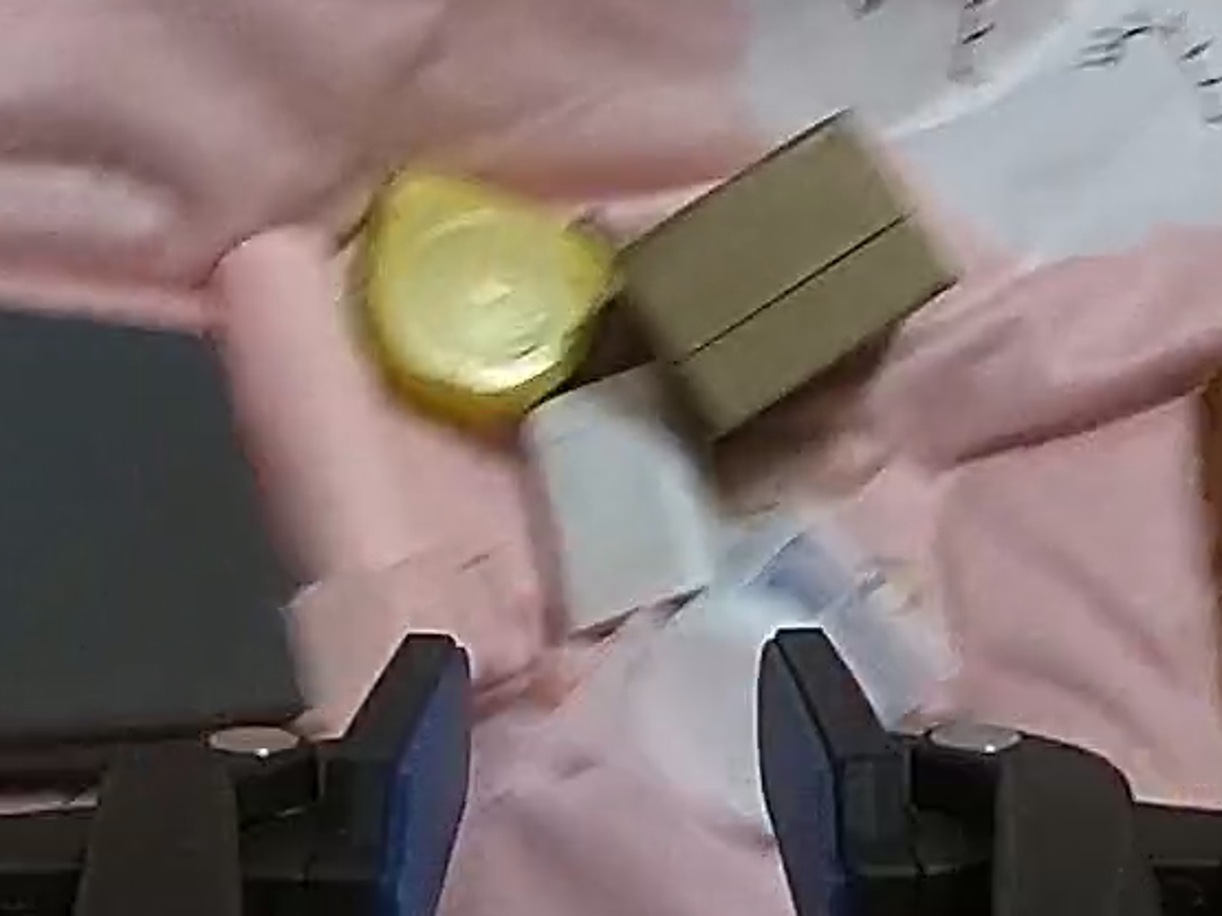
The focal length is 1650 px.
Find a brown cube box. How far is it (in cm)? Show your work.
Pixel: (787, 296)
Edges: (649, 361), (910, 195)
Span in pixels = √((910 − 649)² + (361 − 195)²) = 309 px
Actual span ≈ 6.5 cm
Distance from the camera = focal length × actual span / span in pixels = 1650 × 6.5 / 309 = 34.7 cm
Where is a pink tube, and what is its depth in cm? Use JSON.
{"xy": [326, 450], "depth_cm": 32.5}
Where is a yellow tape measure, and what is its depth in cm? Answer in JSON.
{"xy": [478, 296], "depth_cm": 36.3}
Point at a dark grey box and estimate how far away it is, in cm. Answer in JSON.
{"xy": [34, 529], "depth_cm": 24.3}
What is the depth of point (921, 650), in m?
0.360
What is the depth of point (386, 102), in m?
0.368
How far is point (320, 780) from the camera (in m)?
0.108
